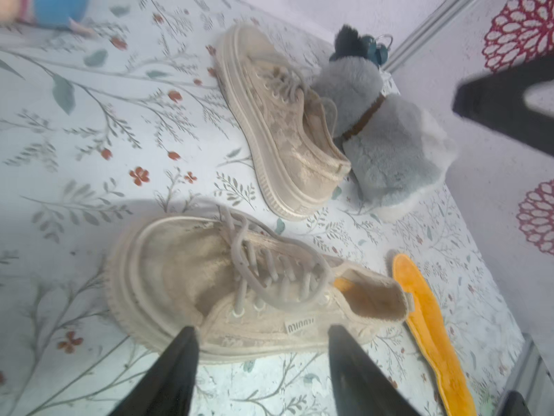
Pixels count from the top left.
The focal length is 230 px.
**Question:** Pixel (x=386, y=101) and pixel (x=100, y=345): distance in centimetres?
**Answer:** Pixel (x=386, y=101) and pixel (x=100, y=345) are 41 cm apart.

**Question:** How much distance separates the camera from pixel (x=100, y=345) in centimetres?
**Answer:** The camera is separated from pixel (x=100, y=345) by 15 cm.

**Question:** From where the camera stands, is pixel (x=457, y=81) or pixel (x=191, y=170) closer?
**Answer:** The nearer to the camera, of pixel (x=457, y=81) and pixel (x=191, y=170), is pixel (x=191, y=170).

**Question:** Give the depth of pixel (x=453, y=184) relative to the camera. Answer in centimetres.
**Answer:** From the lens, pixel (x=453, y=184) is about 65 cm away.

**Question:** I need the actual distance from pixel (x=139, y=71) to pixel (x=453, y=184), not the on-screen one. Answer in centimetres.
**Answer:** The distance from pixel (x=139, y=71) to pixel (x=453, y=184) is 75 cm.

